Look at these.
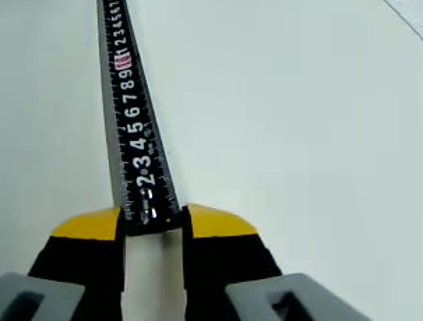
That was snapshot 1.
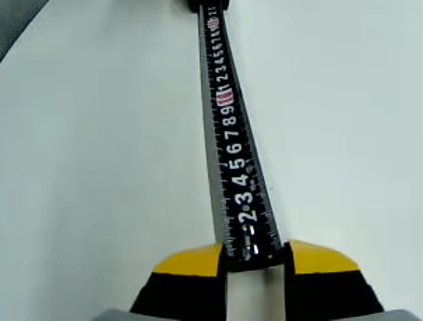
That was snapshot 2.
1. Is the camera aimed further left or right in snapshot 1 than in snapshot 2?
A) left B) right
B
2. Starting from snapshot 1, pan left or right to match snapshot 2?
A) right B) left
B
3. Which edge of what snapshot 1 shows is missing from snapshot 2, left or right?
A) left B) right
B
